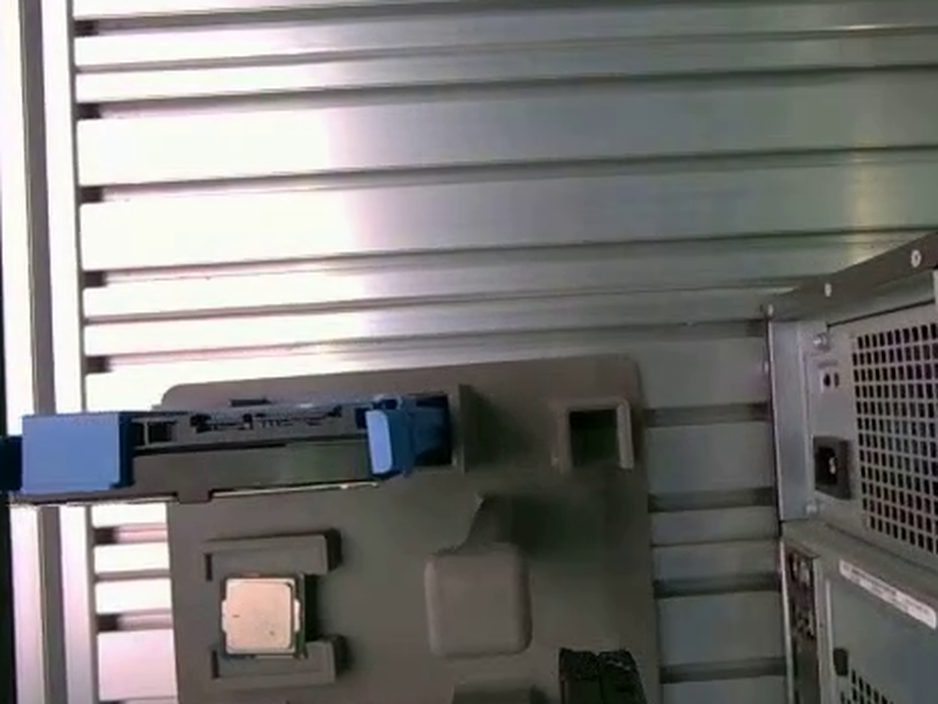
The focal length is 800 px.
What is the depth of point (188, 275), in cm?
37.1
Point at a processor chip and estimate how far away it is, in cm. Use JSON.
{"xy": [261, 604], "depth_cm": 34.5}
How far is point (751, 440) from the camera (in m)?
0.372
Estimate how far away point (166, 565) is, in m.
0.364
